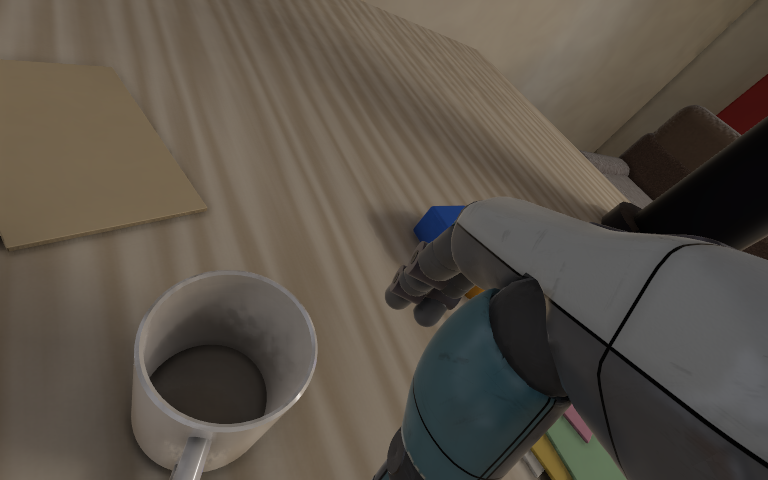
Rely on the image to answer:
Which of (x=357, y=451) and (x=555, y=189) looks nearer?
(x=357, y=451)

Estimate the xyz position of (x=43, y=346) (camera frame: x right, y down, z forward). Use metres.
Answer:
(-0.213, 0.067, 0.233)

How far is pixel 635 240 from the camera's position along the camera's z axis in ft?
0.258

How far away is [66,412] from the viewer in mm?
219

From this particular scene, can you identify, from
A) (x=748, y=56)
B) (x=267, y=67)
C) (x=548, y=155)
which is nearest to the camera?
(x=267, y=67)

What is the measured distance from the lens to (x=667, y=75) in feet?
12.678

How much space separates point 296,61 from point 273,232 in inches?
16.18

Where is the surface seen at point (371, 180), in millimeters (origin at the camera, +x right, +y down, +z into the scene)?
(-18, -84, 528)

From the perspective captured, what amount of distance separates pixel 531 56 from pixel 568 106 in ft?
3.385

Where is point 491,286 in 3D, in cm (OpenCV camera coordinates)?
(3.5, 1.5, 12.1)

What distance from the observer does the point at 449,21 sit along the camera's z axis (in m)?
2.111

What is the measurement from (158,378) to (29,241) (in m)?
0.137

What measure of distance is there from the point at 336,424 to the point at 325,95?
51.5 cm

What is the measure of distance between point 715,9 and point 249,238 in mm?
4674

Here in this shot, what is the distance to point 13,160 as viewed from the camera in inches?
11.57

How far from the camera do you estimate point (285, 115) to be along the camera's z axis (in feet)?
1.734

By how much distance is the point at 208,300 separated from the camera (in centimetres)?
23.1

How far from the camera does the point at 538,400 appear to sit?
8.8 centimetres

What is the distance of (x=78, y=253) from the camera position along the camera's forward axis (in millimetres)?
278

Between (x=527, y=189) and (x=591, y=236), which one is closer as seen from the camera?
(x=591, y=236)

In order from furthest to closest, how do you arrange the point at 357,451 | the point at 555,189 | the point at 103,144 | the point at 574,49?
the point at 574,49
the point at 555,189
the point at 103,144
the point at 357,451

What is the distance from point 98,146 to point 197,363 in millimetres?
229

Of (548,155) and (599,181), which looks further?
(599,181)
